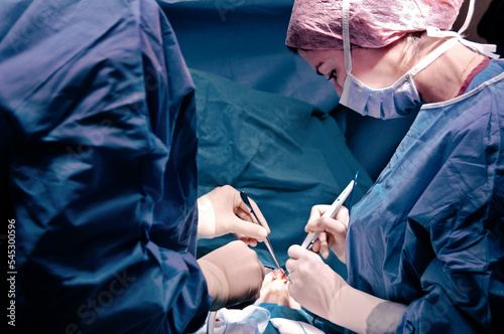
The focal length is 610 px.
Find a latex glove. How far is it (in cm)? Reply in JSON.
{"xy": [229, 216], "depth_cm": 97.8}
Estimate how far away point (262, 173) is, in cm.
107.7
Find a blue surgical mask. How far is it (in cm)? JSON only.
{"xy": [381, 98], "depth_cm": 81.6}
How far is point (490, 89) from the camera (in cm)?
70.5
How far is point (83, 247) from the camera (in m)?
0.561
